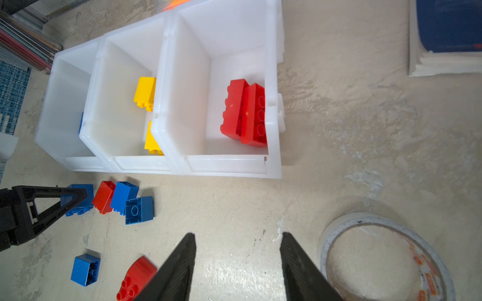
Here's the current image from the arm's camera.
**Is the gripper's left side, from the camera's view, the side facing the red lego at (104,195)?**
yes

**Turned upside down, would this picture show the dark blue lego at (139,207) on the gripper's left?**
no

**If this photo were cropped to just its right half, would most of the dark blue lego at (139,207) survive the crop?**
no

